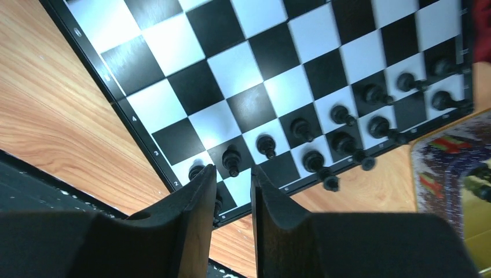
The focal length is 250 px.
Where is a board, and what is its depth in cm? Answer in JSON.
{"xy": [213, 69], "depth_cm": 17.9}
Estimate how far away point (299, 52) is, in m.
0.182
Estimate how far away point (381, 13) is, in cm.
18.0
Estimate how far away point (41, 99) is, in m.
0.185
